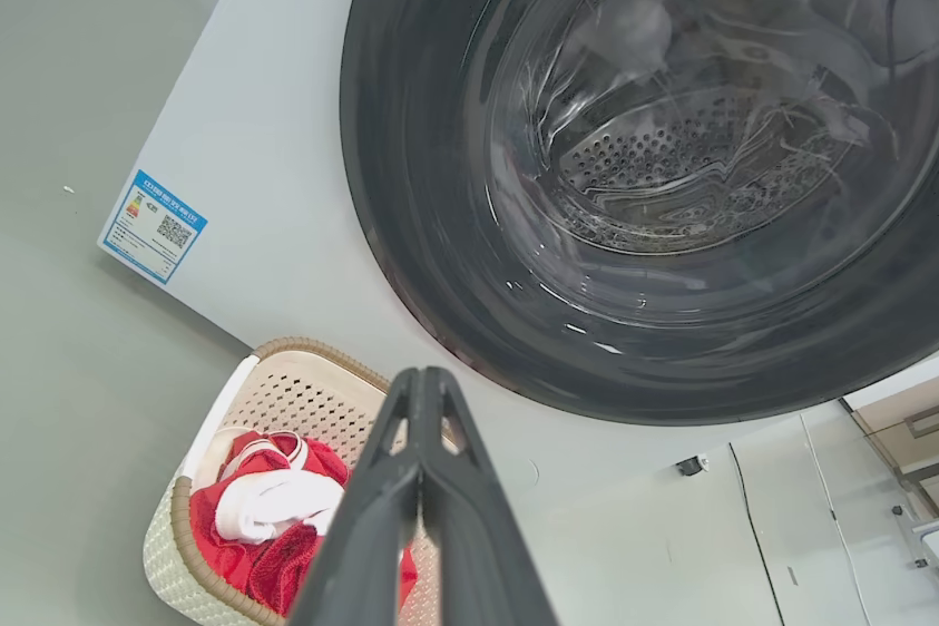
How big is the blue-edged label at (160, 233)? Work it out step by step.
True span ≈ 7.2 cm
Edge pixels: (121, 207), (187, 251)
Span in pixels = √((187 − 121)² + (251 − 207)²) = 79 px
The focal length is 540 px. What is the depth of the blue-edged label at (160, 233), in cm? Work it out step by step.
Distance from the camera = focal length × true span ÷ span in pixels = 540 × 7.2 ÷ 79 = 49.2 cm
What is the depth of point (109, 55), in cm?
70.9
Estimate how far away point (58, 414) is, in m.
0.467
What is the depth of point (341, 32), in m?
0.360
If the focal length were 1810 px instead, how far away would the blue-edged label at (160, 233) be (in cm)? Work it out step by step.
Distance from the camera = focal length × true span ÷ span in pixels = 1810 × 7.2 ÷ 79 = 165.0 cm
